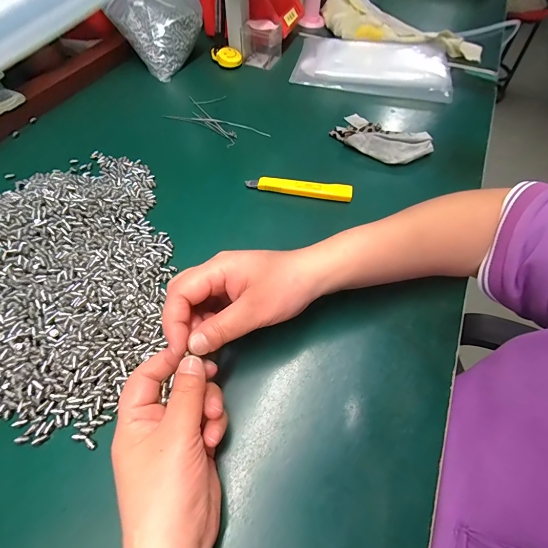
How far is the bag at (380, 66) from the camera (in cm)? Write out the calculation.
Edge pixels: (297, 59), (451, 78)
Real span ≈ 27.5 cm
Span in pixels = √((451 - 297)² + (78 - 59)²) = 155 px
Focal length ≈ 310 px
Depth = focal length · real span / span in pixels = 310 · 27.5 / 155 = 55.0 cm
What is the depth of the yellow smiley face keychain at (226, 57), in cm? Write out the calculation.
Edge pixels: (211, 57), (242, 57)
Real span ≈ 5.5 cm
Span in pixels = 242 - 211 = 31 px
Depth = focal length · real span / span in pixels = 310 · 5.5 / 31 = 55.0 cm
